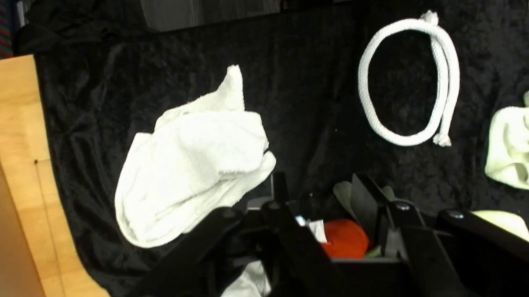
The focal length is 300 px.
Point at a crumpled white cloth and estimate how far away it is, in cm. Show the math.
Pixel: (194, 161)
Opposite edges: (115, 217), (260, 115)
Size in pixels = sqrt((260 - 115)**2 + (217 - 115)**2) = 177 px
Real size ~ 23.0 cm
Depth = focal length * real size / size in pixels = 300 * 23.0 / 177 = 39.0 cm
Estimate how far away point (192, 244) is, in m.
0.100
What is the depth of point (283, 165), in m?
0.430
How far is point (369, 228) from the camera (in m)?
0.143
